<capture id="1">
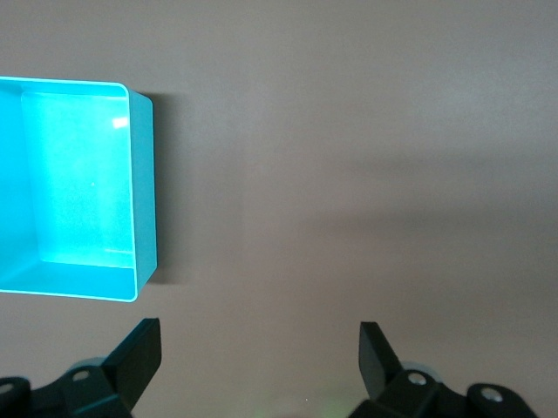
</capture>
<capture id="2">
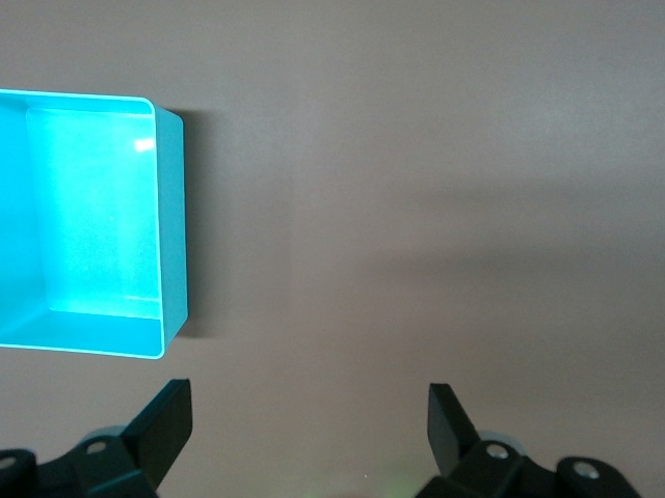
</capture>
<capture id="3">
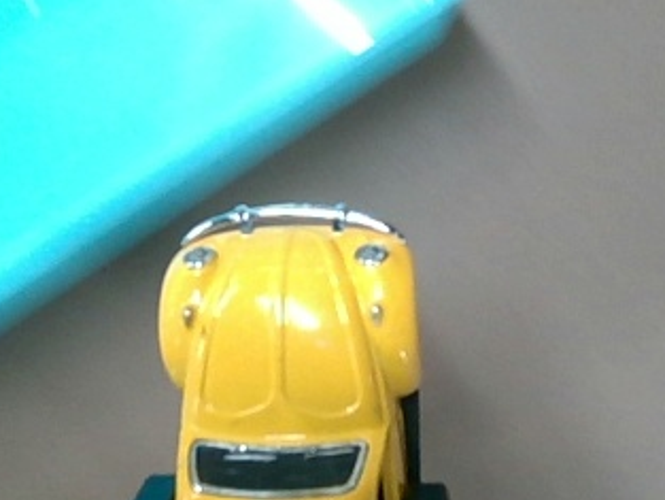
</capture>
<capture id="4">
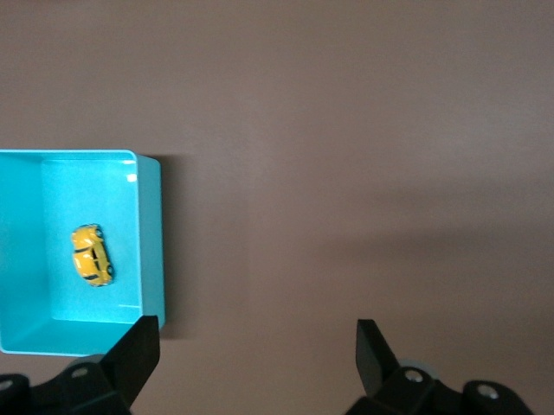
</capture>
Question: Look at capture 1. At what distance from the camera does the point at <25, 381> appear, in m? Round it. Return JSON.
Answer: {"estimate_m": 0.10}

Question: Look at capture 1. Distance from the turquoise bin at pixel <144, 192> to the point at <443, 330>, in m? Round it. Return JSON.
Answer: {"estimate_m": 0.58}

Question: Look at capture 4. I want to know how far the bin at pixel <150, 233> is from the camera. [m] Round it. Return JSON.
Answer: {"estimate_m": 0.53}

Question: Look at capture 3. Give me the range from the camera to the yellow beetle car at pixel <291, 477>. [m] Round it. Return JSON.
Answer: {"estimate_m": 0.13}

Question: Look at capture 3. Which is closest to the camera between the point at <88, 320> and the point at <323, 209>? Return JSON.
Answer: {"estimate": "point at <323, 209>"}

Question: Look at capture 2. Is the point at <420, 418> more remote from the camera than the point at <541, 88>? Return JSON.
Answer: {"estimate": true}

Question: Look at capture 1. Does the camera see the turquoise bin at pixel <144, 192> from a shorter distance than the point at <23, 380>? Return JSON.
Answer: {"estimate": false}

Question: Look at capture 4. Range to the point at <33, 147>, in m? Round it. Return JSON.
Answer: {"estimate_m": 0.60}

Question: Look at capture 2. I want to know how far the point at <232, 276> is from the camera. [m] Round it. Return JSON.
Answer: {"estimate_m": 0.60}

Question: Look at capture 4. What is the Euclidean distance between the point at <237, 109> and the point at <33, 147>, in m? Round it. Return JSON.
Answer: {"estimate_m": 0.38}

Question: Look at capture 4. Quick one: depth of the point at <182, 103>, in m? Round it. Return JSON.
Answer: {"estimate_m": 0.57}

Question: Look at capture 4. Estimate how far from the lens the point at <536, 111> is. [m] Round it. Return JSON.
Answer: {"estimate_m": 0.53}

